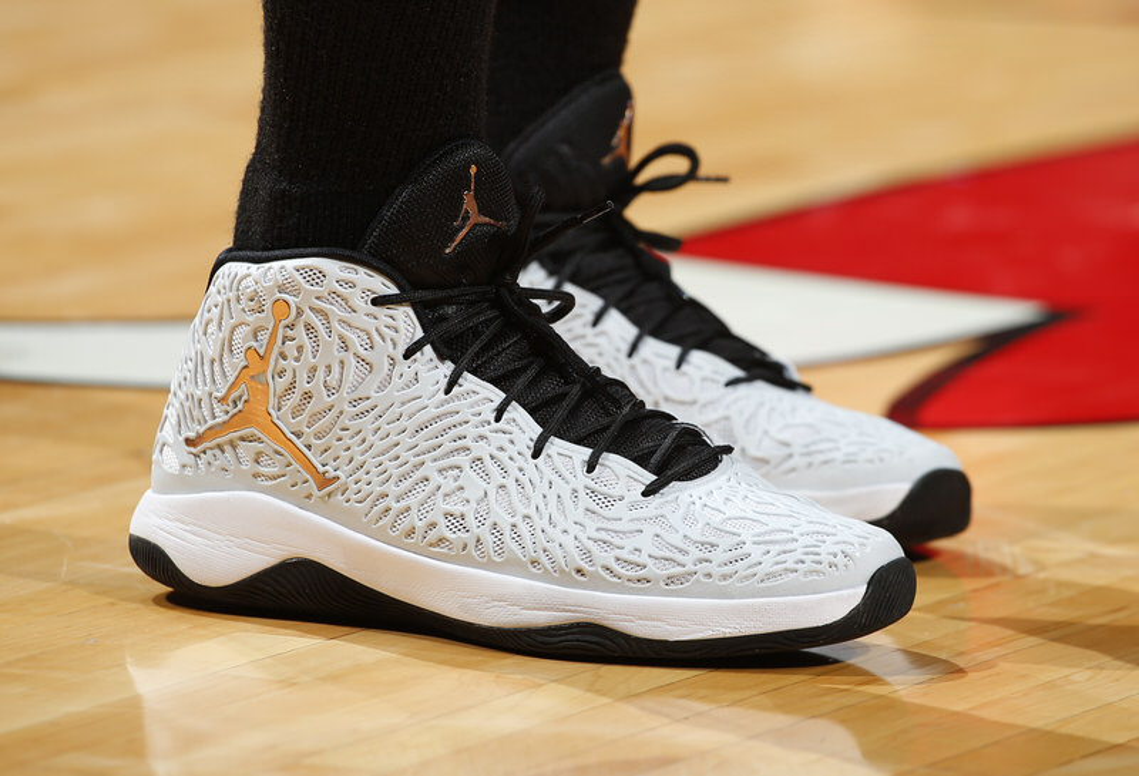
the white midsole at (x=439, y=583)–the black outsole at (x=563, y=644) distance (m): 0.057
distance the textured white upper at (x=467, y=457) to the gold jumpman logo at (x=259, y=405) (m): 0.089
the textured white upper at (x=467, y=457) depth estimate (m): 0.973
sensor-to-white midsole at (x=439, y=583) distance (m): 0.974
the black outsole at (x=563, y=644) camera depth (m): 0.959
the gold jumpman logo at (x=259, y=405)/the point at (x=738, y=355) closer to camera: gold jumpman logo at (x=259, y=405)
